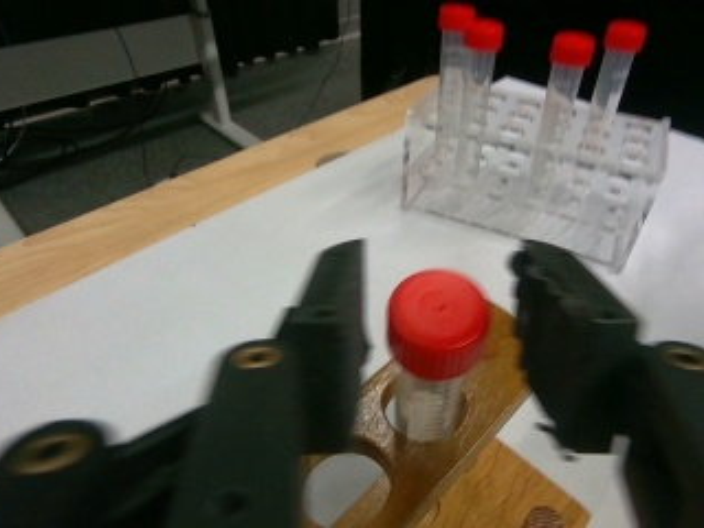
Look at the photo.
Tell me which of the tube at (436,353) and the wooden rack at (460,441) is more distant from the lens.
The wooden rack is further away.
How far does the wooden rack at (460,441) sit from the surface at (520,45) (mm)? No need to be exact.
About 1211 millimeters.
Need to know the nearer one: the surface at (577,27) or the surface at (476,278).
It looks like the surface at (476,278) is nearer.
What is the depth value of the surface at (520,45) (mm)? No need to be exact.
The depth is 1115 millimeters.
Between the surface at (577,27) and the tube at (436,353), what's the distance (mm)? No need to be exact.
approx 1135 millimeters
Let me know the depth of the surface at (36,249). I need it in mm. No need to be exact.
352 millimeters or so.
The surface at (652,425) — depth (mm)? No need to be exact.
58 millimeters.
